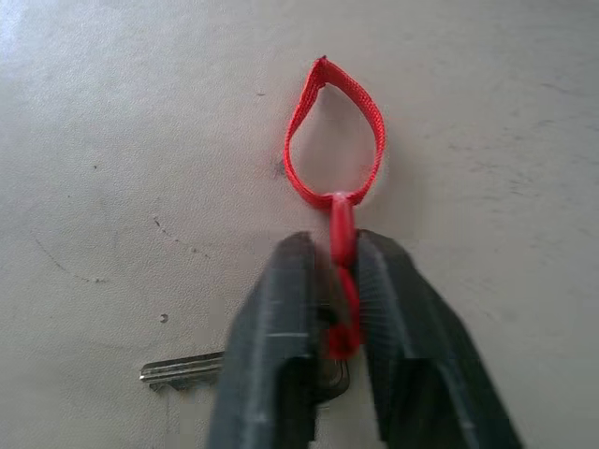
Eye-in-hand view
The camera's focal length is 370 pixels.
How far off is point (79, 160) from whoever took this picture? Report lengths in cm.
10.8
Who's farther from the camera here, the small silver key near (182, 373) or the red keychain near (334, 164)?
red keychain
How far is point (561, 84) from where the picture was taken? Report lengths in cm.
12.3
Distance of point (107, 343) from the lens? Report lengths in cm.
9.4
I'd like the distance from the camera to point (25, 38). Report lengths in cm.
12.1
